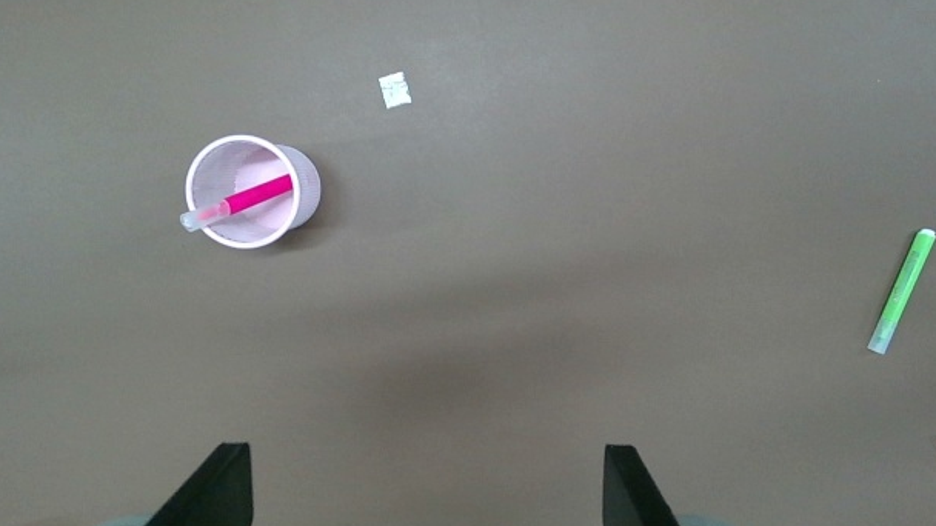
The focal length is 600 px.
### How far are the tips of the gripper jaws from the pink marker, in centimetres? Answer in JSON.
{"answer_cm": 37.0}

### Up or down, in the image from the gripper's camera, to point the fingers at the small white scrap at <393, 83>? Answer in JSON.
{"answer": "up"}

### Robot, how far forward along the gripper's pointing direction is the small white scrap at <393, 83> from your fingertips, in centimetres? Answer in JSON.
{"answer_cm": 40.6}

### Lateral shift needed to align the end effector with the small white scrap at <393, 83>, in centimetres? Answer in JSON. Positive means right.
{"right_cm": -6.0}

